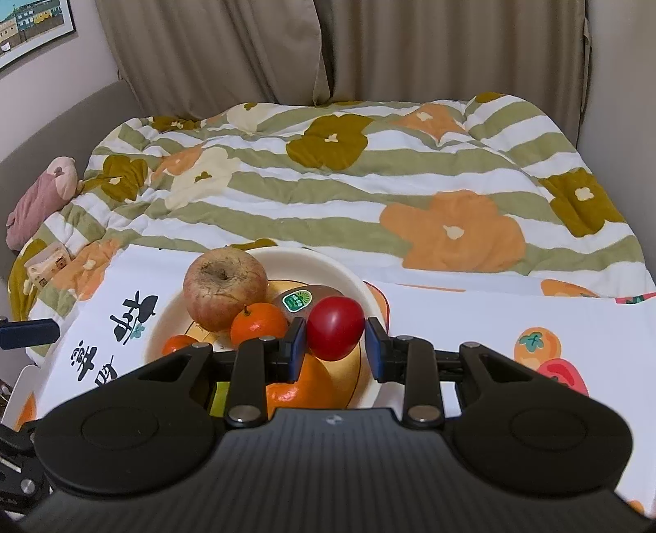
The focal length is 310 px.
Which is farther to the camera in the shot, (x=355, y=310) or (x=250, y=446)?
(x=355, y=310)

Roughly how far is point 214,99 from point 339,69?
2.144 feet

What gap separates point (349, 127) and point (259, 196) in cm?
32.6

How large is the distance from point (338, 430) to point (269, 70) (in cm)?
126.8

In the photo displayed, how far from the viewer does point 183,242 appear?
0.675 metres

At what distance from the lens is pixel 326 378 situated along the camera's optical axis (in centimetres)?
18.1

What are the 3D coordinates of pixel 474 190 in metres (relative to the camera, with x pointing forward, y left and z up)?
(0.604, -0.308, 0.137)

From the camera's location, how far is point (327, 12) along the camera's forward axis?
0.834 metres

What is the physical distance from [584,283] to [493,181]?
0.303 m

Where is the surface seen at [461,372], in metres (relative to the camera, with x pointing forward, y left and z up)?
(0.089, -0.042, -0.039)

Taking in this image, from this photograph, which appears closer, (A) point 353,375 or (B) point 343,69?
(A) point 353,375

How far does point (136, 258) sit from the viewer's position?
0.366 meters

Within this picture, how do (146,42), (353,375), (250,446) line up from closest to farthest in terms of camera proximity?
1. (250,446)
2. (353,375)
3. (146,42)

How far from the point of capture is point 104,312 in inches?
11.67

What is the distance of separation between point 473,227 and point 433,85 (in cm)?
77.8

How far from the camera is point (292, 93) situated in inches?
41.98

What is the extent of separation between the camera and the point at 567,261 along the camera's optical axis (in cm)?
44.1

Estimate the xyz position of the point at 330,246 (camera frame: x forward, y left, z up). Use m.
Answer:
(0.583, 0.004, 0.013)

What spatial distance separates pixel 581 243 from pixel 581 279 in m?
0.107

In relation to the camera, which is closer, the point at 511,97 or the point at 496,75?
the point at 511,97

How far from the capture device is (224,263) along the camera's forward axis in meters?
0.228

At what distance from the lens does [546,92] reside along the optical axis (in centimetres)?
87.1

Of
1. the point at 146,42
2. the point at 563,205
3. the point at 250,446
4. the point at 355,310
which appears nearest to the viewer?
the point at 250,446
